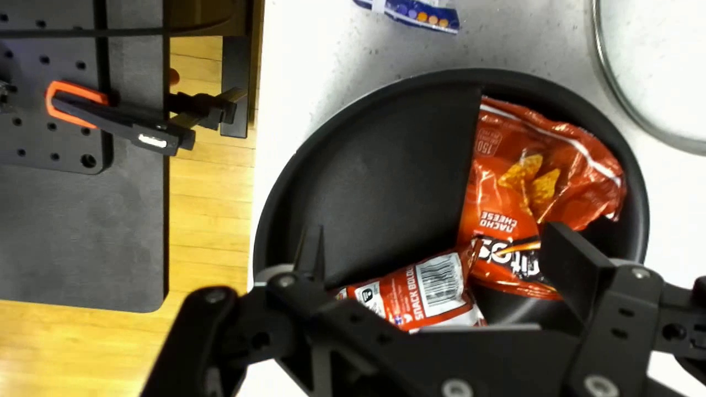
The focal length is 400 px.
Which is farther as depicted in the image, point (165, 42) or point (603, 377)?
point (165, 42)

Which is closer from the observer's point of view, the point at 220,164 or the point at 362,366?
the point at 362,366

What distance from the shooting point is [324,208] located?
31.7 centimetres

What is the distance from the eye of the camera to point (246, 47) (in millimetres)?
1044

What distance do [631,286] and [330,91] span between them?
9.08 inches

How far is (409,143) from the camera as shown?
300 mm

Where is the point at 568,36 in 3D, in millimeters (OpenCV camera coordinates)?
(151, -116, 289)

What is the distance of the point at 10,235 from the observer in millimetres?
366

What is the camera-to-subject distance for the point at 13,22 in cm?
29.8

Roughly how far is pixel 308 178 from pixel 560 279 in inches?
7.71

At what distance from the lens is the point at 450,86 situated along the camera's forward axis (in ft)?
0.87

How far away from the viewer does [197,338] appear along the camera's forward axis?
0.303 feet

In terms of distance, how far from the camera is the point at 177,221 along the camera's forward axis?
131.9 cm

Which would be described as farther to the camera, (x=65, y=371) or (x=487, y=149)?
(x=65, y=371)

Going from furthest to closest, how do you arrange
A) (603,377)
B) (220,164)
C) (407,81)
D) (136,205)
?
(220,164)
(136,205)
(407,81)
(603,377)

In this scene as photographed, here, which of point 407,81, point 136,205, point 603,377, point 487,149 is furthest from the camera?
point 136,205

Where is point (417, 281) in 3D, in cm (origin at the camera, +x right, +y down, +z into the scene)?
(4.7, 6.3, 30.9)

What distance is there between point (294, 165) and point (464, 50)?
146 mm

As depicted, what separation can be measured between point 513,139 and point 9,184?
0.41 m

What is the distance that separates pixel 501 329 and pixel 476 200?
0.705 feet

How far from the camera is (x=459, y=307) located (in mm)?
299

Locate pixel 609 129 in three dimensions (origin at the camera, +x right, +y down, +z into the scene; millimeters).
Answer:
(160, -44, 257)

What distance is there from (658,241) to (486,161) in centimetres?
19.8
